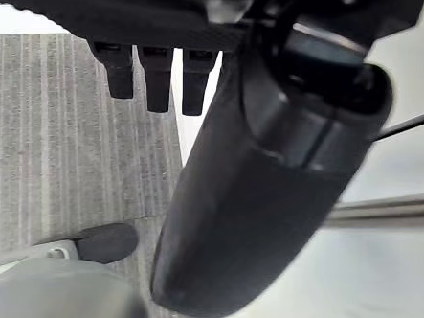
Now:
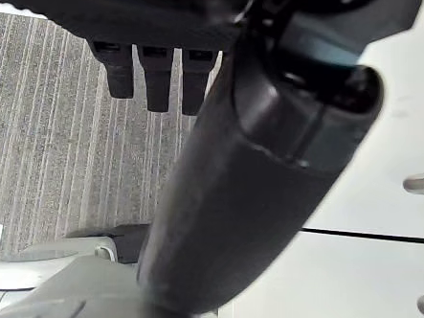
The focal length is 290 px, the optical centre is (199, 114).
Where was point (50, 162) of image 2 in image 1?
[2, 178]
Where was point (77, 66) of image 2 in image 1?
[16, 76]
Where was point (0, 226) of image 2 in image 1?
out of view
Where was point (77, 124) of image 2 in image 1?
[25, 135]
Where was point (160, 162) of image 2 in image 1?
[119, 158]
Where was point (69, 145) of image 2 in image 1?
[20, 157]
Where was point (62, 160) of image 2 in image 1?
[15, 173]
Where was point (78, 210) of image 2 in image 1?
[39, 221]
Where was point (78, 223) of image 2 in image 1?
[42, 234]
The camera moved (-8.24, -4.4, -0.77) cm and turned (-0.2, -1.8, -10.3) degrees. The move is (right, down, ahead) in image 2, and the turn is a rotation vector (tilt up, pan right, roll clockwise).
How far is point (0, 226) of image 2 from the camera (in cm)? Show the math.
Same point in image 1: out of view, so can't triangulate
Estimated depth ≈ 56.0 cm
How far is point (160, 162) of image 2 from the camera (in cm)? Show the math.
Same point in image 1: (119, 158)
Lens distortion: small
Corrected for the turn = (119, 158) rotated by (0.2, 1.8, 10.3) degrees = (122, 143)
Parallax in x = 122 - 160 = -38 px
Pixels from centre = 122 - 199 = -77 px
Depth = (focal length * move right - pixels from centre * move ahead) / parallax = (290 * (-8.24) - (-77) * (-0.77)) / (-38) = (-2389.6 - 59.29) / (-38) = -2448.89 / (-38) = 64.4 cm
